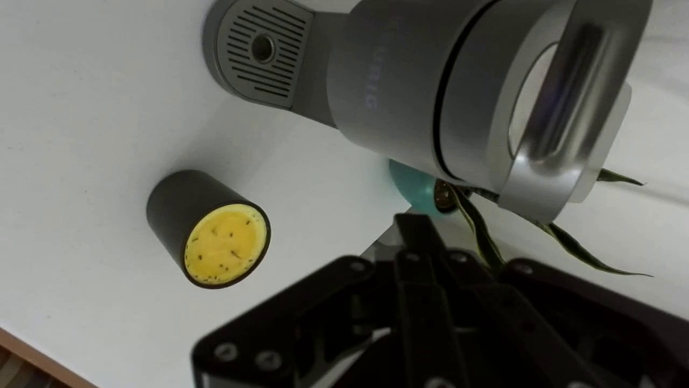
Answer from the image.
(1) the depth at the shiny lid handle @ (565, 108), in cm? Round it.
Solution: Around 18 centimeters.
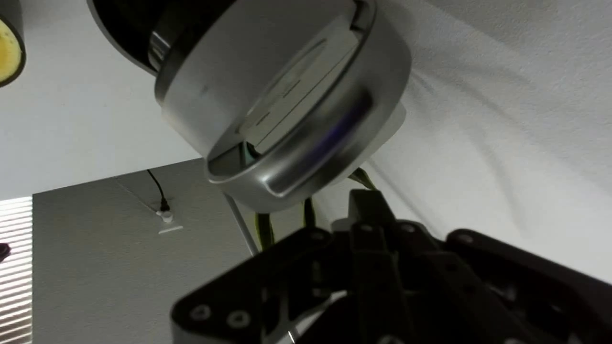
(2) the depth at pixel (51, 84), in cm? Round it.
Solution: Around 47 centimeters.
